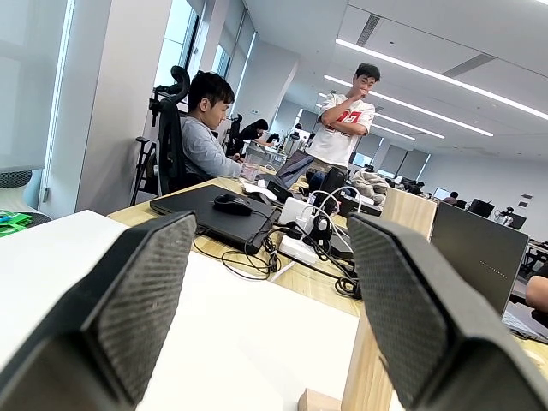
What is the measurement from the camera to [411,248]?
0.065 m

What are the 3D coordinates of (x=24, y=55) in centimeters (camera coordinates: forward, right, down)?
(106.5, -105.5, -66.5)

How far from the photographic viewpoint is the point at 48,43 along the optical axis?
3.703 feet

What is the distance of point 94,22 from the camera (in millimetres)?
1116

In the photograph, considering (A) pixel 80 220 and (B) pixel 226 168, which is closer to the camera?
(A) pixel 80 220

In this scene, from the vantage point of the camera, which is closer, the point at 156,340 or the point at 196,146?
the point at 156,340

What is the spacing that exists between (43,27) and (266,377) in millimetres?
1598

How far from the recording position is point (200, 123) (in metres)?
1.236

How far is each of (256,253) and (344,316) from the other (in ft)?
0.723

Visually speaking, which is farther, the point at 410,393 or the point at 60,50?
the point at 60,50

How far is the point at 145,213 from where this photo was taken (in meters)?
0.597

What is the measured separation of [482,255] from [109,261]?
2.908 ft

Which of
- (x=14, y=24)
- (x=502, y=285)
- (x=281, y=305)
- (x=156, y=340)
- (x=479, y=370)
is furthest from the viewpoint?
(x=14, y=24)

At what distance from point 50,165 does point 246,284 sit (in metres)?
1.378

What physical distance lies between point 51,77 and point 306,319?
156.2 centimetres

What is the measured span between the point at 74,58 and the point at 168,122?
1.742 ft

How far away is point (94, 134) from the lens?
1.267 metres

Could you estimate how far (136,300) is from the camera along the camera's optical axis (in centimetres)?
6.1

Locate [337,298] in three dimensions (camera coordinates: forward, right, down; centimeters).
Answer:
(53.2, 13.2, 17.6)

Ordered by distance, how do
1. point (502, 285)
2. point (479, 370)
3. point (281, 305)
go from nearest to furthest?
point (479, 370)
point (281, 305)
point (502, 285)

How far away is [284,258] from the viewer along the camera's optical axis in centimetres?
61.8

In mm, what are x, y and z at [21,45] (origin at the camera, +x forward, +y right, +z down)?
(1041, -1048, -693)

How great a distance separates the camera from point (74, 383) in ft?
0.156
